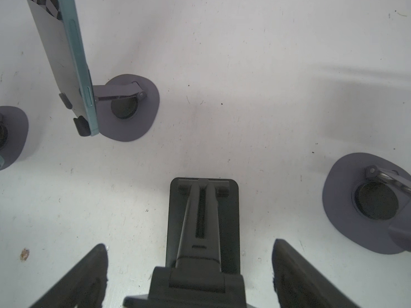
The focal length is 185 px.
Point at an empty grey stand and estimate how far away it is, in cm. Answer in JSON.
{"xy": [366, 202], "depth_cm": 17.5}
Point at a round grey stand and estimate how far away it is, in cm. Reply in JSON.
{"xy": [128, 107], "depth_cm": 22.5}
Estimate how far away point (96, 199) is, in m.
0.207
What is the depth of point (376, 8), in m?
0.233
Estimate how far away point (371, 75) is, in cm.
21.1
